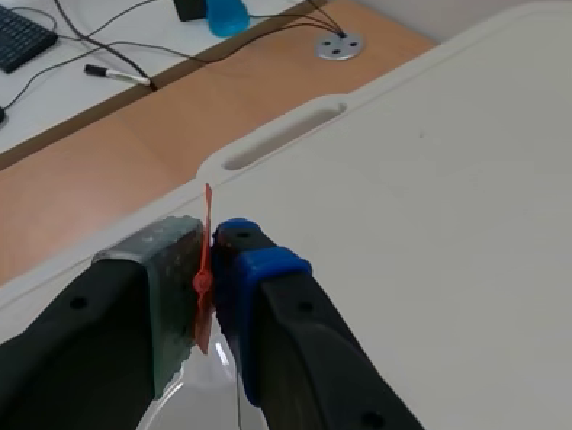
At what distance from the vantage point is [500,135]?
390mm

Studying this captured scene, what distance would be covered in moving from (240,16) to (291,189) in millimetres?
621

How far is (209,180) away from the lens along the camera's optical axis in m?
0.401

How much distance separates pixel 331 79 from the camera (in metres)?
0.819

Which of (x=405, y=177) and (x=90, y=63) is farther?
(x=90, y=63)

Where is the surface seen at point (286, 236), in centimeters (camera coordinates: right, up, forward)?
(0.0, -1.3, 36.0)

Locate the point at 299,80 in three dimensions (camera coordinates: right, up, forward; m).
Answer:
(0.019, 0.194, 0.830)

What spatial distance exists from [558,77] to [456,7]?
38.9 centimetres

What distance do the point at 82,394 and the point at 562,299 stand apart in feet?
0.939

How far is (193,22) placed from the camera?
0.961m

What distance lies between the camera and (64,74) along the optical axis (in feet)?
3.026

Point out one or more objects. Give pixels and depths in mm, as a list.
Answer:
- thin orange handle [205, 268]: 124 mm
- white folding table [517, 172]: 367 mm

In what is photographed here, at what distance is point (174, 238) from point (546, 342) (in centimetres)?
24.3

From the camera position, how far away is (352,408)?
67mm

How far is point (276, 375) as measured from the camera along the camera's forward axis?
3.53 inches

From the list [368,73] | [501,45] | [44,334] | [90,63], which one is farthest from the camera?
[90,63]

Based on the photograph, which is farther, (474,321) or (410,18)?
(410,18)

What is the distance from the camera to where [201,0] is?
0.942 metres
